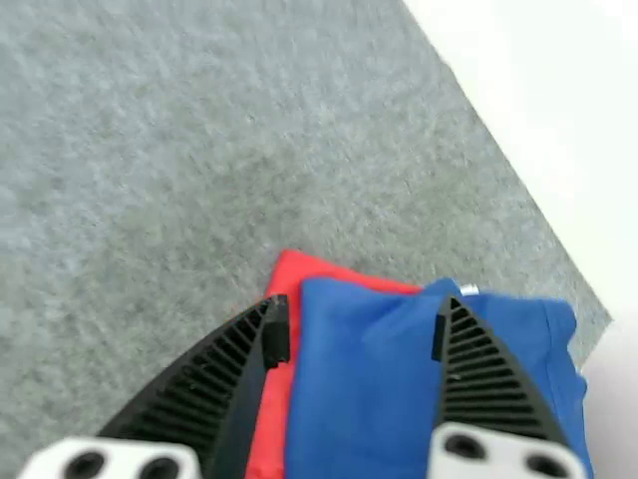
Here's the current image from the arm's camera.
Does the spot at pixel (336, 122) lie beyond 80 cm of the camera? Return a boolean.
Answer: False
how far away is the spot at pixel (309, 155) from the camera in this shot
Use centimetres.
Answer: 36 cm.
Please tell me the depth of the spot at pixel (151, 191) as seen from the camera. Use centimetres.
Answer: 30 cm.
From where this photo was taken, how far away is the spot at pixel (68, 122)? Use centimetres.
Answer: 30 cm.
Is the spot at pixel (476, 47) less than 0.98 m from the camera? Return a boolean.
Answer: True
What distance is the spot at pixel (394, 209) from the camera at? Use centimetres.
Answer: 38 cm.
